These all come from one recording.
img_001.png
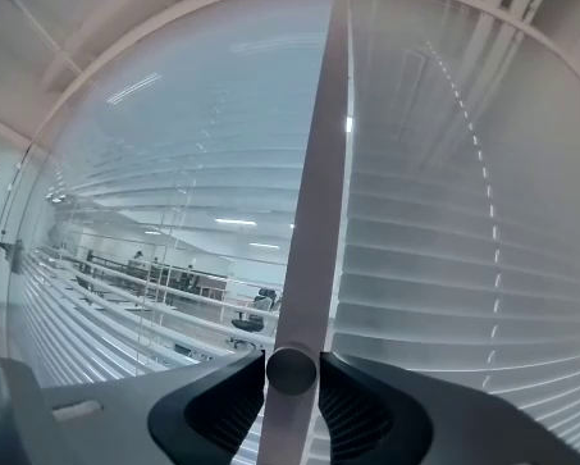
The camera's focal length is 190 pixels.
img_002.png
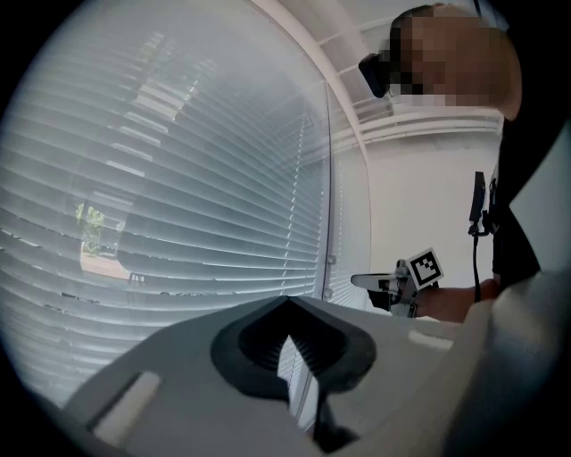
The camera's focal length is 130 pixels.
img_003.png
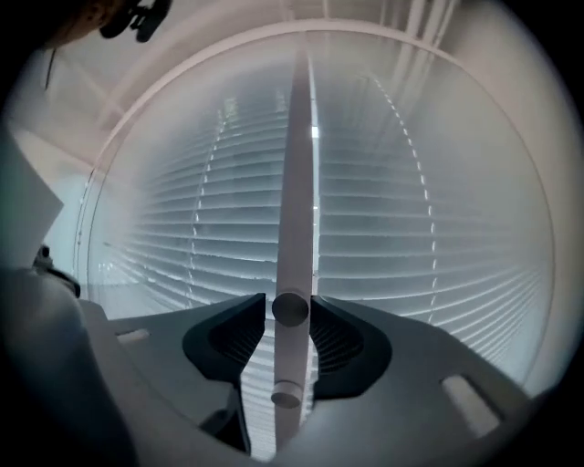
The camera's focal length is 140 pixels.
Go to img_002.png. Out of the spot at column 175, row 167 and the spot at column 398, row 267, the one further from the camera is the spot at column 398, row 267.
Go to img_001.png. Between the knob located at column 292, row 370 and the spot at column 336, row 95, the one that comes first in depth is the knob located at column 292, row 370.
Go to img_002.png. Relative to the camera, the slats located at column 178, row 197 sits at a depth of 14.9cm.
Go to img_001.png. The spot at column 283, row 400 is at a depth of 8.2cm.
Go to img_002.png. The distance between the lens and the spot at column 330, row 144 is 55.9cm.
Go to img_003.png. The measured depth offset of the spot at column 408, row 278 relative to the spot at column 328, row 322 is 7.3cm.
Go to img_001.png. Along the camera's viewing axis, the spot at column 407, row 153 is 19.4cm out.
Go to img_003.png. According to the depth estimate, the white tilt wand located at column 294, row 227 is 11.1cm from the camera.
